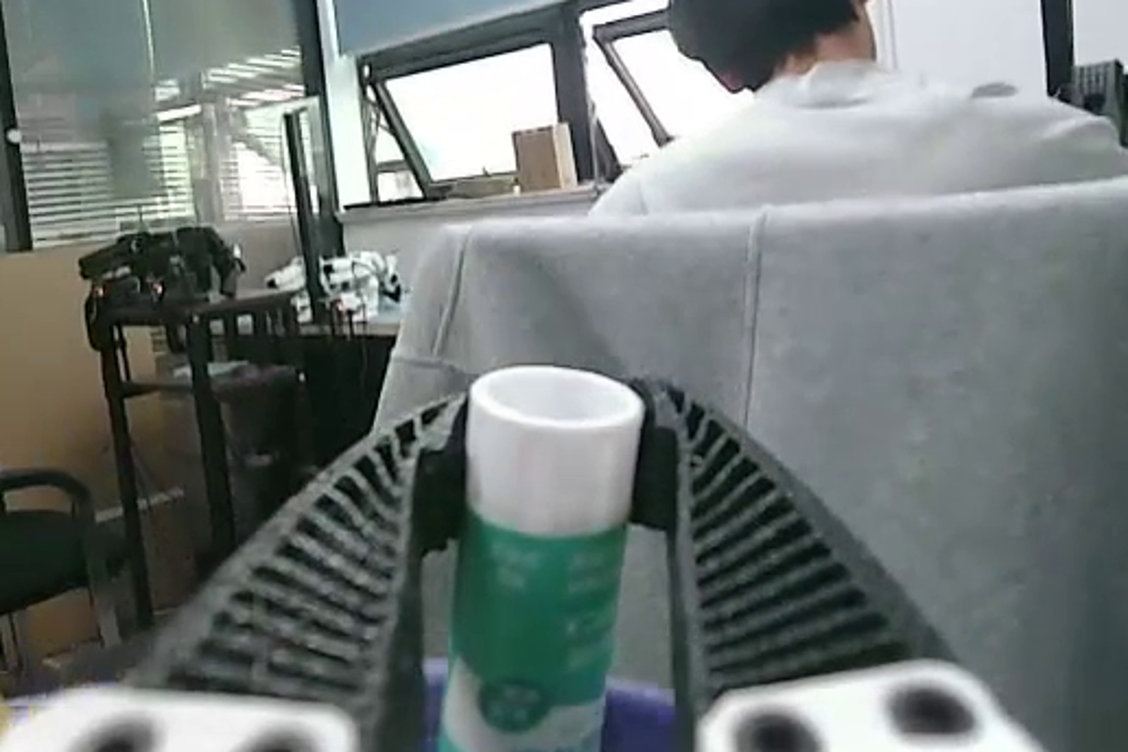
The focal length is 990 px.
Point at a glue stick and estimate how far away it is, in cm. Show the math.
Pixel: (532, 604)
Opposite edges: (455, 567), (618, 582)
Apparent size = √((618 - 455)² + (582 - 567)²) = 164 px
True size ≈ 2.0 cm
Depth = focal length · true size / apparent size = 990 · 2.0 / 164 = 12.1 cm
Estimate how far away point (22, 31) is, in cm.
284.8
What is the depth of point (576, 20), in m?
2.739
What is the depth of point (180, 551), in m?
2.364
